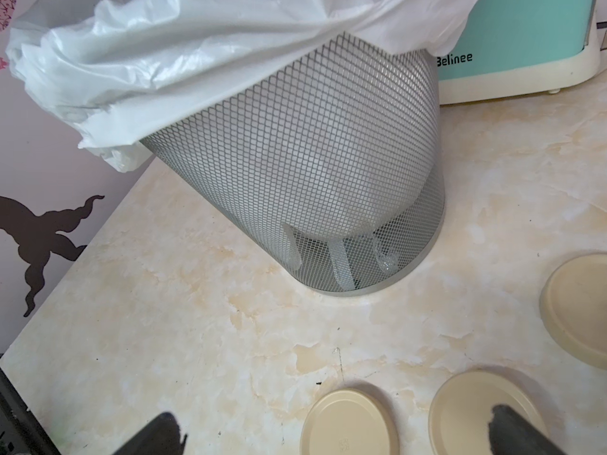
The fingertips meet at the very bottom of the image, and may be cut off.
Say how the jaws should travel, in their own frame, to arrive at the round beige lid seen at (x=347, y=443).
right by 1.0 centimetres, then down by 17.9 centimetres, then forward by 11.4 centimetres

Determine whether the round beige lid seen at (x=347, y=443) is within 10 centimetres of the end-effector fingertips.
nope

